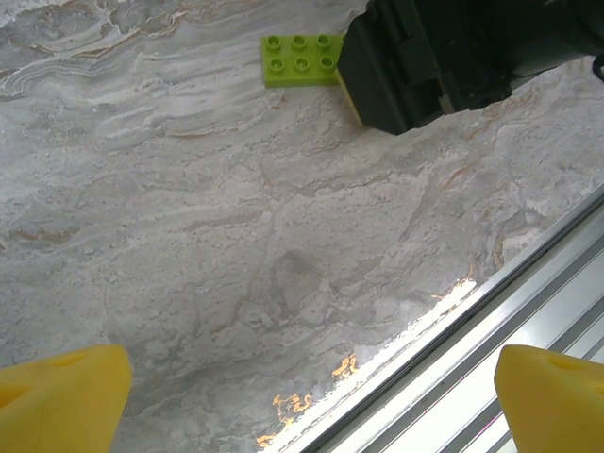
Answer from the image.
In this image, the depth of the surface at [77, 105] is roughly 222 mm.
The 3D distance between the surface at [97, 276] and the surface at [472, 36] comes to 221 mm.
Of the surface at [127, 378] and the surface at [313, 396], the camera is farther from the surface at [313, 396].
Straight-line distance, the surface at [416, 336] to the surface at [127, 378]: 171 mm.
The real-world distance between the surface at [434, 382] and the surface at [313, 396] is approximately 73 mm.
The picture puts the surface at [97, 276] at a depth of 204 mm.
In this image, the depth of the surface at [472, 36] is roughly 155 mm.
